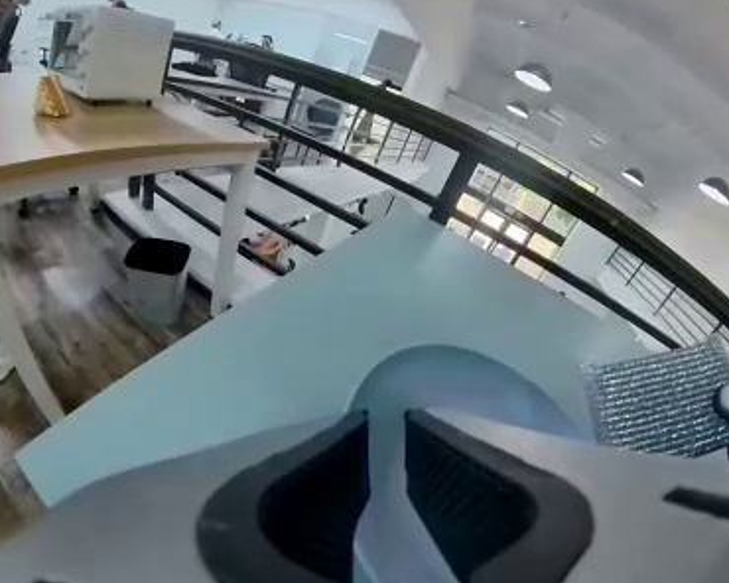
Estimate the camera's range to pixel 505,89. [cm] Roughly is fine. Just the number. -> 514
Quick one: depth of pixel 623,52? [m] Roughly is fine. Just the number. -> 2.63
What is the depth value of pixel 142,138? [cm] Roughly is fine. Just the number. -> 52
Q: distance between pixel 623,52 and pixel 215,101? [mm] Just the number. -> 5382
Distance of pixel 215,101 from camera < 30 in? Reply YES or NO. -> NO.
